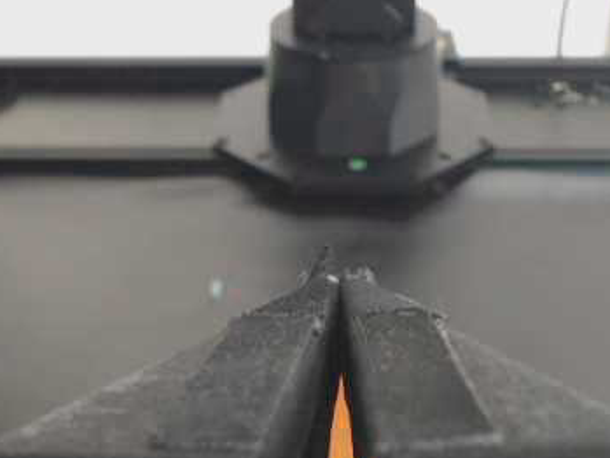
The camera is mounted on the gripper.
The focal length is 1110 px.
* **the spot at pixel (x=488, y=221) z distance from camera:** 0.75 m
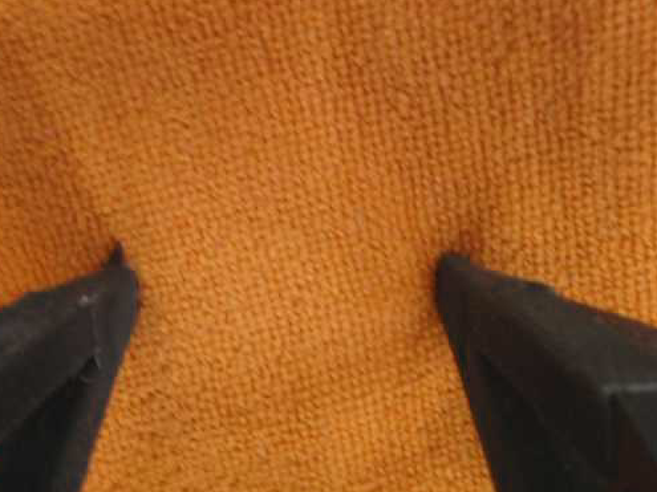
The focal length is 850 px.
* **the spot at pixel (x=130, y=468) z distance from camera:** 0.17 m
